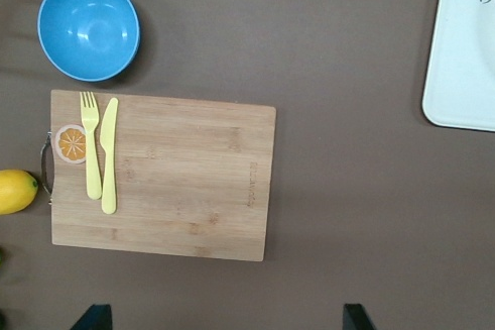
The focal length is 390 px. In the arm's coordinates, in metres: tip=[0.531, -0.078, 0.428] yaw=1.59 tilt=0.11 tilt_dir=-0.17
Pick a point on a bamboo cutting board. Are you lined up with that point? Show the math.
Bamboo cutting board: at (195, 157)
Going straight down, the gripper lands at: (251, 152)
Gap right in the image ≈ -0.084 m
Gap up in the image ≈ -0.005 m
Image right, in the arm's axes = (cos(yaw), sin(yaw)) = (cos(1.59), sin(1.59)) = (-0.019, 1.000)
Image up, in the arm's axes = (-sin(yaw), cos(yaw)) = (-1.000, -0.019)
Move = gap right · image right + gap up · image up = -0.084 · (-0.019, 1.000) + (-0.005) · (-1.000, -0.019) = (0.007, -0.084) m
Goal = tip + move = (0.531, -0.078) + (0.007, -0.084) = (0.538, -0.162) m
Distance to move = √(0.007² + (-0.084)²) = 0.084 m
Lined up (within 0.02 m)? 0.084 ≥ 0.02, so no
